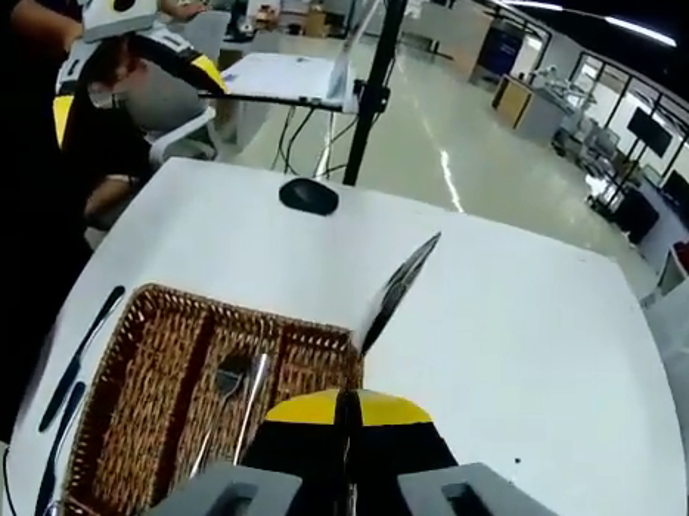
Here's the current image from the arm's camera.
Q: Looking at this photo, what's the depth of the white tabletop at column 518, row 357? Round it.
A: About 15 in.
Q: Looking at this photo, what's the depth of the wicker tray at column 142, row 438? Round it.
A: About 9 in.
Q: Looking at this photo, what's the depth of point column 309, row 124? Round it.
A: About 101 in.
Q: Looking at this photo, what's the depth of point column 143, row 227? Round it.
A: About 16 in.
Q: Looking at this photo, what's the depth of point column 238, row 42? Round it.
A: About 56 in.
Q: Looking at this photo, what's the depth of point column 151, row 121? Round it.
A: About 34 in.
